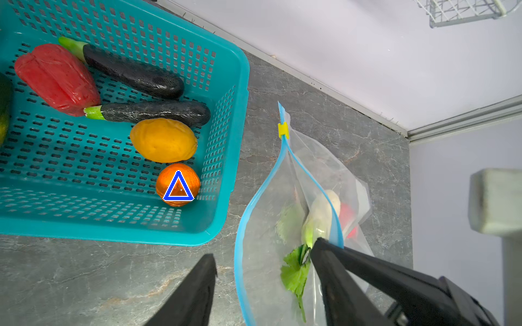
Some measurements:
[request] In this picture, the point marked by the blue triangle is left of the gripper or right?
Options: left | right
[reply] left
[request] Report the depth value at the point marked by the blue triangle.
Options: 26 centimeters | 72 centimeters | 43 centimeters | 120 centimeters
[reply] 26 centimeters
